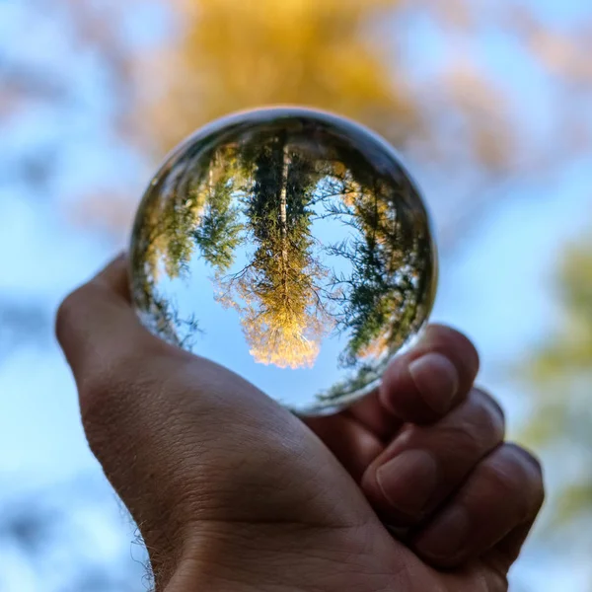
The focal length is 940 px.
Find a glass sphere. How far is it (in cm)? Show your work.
Location: (287, 256)
Opposite edges: (157, 173), (414, 335)
Apparent size = sqrt((414 - 157)^2 + (335 - 173)^2) = 304 px
True size: about 7.9 cm
Distance = focal length * true size / apparent size = 940 * 7.9 / 304 = 24.4 cm
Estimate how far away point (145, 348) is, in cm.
27.8
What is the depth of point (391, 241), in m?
0.250
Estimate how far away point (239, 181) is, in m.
0.242
